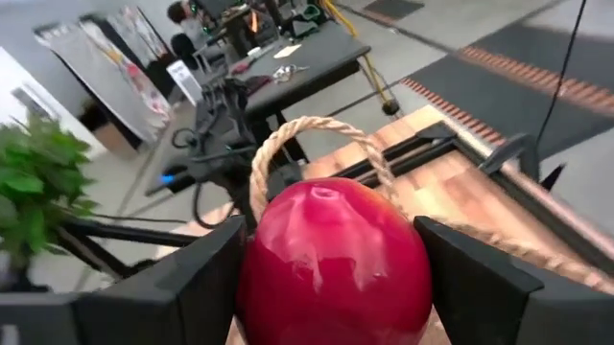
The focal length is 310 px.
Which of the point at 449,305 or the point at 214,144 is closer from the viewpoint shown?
the point at 449,305

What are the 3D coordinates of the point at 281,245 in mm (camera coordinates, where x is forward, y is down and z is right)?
(84, 19, -6)

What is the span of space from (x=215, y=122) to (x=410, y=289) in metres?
0.400

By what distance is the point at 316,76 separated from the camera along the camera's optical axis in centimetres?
76.9

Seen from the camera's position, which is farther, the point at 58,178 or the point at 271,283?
the point at 58,178

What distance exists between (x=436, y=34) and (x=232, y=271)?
9.705 feet

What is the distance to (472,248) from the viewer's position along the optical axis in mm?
78

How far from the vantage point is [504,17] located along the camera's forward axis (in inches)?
91.35

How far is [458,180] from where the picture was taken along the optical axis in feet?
1.689

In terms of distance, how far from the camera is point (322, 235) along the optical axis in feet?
0.270

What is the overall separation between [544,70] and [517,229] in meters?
1.831

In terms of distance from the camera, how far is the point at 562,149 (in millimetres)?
1346

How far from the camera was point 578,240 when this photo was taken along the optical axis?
36.5cm

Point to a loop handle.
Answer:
[289,135]

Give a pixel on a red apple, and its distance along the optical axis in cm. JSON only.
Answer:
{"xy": [331, 259], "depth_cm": 7.9}

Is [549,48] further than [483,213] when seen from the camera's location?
Yes

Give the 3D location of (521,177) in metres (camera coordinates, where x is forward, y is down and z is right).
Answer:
(0.457, 0.006, 0.322)

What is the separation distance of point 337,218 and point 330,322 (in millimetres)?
26

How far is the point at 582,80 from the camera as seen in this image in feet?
5.184
